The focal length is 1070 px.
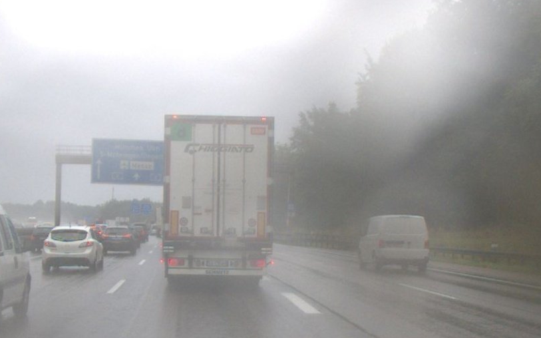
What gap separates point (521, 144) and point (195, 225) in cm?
5037

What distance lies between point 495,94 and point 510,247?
19.8 metres

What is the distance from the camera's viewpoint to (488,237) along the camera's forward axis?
63.7 metres

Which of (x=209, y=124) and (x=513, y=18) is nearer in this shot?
(x=209, y=124)

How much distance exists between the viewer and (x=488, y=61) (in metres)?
69.3

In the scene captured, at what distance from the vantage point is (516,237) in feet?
193

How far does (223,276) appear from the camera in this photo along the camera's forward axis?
25069 millimetres

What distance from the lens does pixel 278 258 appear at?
2518cm

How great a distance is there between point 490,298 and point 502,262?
1092 inches

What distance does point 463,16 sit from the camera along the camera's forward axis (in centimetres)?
7906

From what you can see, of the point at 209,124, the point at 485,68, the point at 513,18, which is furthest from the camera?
the point at 513,18

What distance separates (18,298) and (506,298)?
11758mm

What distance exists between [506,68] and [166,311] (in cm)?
5012

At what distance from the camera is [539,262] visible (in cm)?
4605

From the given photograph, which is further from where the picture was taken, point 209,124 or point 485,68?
point 485,68

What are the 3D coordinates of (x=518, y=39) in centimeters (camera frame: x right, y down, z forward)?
(1545, -768, 6841)

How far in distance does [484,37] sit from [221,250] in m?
56.6

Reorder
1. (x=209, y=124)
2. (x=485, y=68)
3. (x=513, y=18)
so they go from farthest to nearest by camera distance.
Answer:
(x=513, y=18) → (x=485, y=68) → (x=209, y=124)

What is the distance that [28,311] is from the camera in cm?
1422

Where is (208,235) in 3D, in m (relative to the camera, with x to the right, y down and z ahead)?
(-1.45, 1.49, 25.06)

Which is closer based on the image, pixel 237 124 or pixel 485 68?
pixel 237 124

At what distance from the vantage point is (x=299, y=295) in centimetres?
2500

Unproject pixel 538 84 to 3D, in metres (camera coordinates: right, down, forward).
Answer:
(14.19, -4.26, 57.97)
